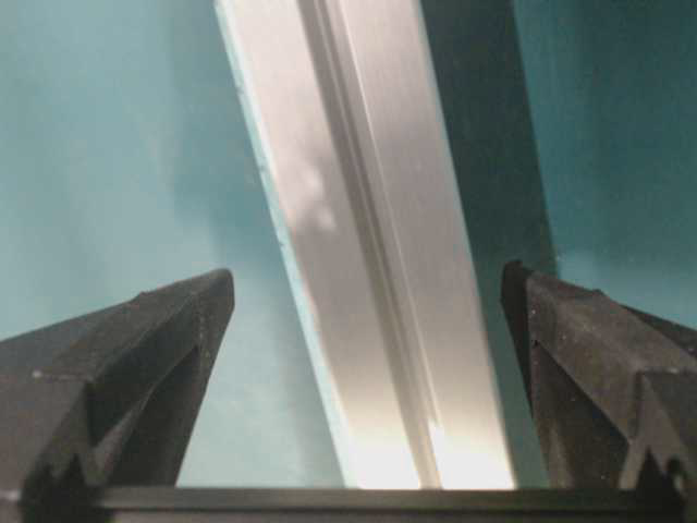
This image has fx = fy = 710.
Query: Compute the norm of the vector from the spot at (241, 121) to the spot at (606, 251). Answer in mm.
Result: 92
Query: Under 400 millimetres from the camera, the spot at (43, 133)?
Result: yes
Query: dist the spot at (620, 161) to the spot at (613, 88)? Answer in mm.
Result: 17
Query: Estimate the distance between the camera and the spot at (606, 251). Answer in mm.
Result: 169
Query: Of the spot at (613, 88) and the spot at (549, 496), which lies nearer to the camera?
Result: spot at (549, 496)
